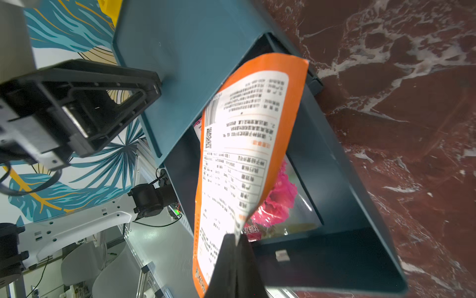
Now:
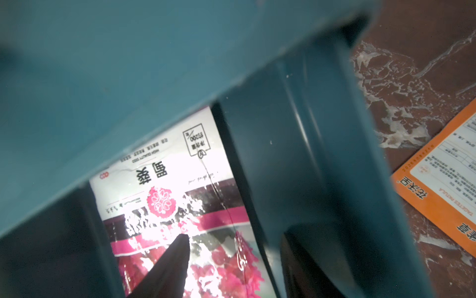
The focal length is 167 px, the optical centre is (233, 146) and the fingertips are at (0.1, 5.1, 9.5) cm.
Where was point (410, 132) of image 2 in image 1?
[440, 56]
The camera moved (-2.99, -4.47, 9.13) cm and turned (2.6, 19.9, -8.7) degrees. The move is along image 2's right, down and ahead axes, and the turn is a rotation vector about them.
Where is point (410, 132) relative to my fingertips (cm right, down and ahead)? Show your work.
Match in image 1: (440, 56)
Lens distortion: small
Without the rotation = (440, 56) rotated by (-2.6, -19.9, 8.7) degrees = (339, 108)
Parallax in x = 339 - 410 = -71 px
Pixels from centre = 339 - 233 = 106 px
Depth = (focal length · move right - pixels from centre · move ahead) / parallax = (167 · (-2.99) - 106 · 9.13) / (-71) = (-499.33 - 967.78) / (-71) = -1467.11 / (-71) = 20.7 cm
Right of the camera = (x - centre x) · depth / focal length = (410 - 233) · 20.7 / 167 = 21.9 cm
Down from the camera = (y - centre y) · depth / focal length = (132 - 146) · 20.7 / 167 = -1.7 cm
From the fingertips = (right, down, depth) - fingertips = (21.9, -1.7, 20.7) - (0.1, 5.1, 9.5) = (21.8, -6.8, 11.2) cm
If I closed now, would that point be between the fingertips? no
